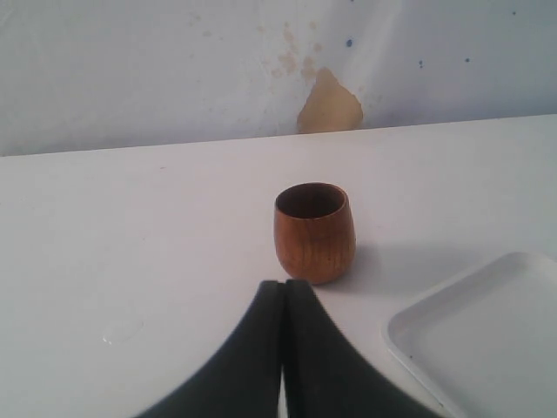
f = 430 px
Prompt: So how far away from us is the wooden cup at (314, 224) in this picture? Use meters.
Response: Depth: 0.357 m.

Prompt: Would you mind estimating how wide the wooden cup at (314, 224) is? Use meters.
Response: I'd put it at 0.072 m.

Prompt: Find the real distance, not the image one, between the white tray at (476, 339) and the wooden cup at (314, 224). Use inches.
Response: Looks like 5.8 in.

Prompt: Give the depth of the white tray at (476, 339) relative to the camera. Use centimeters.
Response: I'd estimate 32.3 cm.

